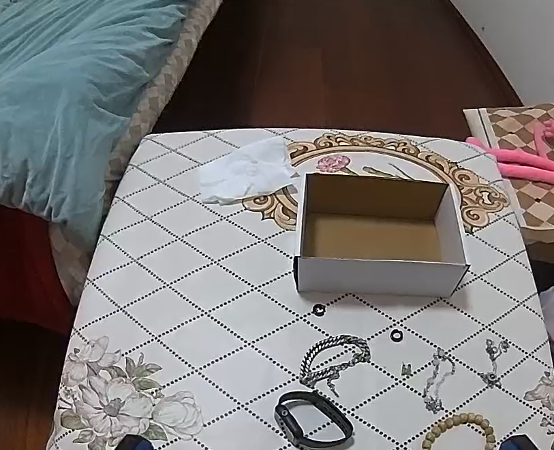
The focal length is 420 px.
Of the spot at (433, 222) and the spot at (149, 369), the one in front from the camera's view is the spot at (149, 369).
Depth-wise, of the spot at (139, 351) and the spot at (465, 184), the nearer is the spot at (139, 351).
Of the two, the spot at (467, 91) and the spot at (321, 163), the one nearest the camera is the spot at (321, 163).
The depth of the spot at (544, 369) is 38 cm.
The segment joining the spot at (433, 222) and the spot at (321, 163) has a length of 18 cm.
